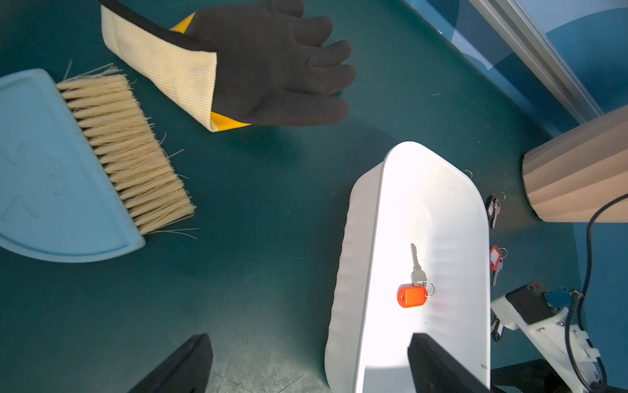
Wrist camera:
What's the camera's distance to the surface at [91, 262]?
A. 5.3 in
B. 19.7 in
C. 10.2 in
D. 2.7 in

A

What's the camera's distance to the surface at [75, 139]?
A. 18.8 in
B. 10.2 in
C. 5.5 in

C

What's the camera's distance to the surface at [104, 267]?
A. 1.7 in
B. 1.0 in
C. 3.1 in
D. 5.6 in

D

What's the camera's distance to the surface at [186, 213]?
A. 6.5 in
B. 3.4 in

A

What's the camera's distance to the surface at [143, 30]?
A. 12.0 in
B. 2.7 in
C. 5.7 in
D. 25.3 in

C

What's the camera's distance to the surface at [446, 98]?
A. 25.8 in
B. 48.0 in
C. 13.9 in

C

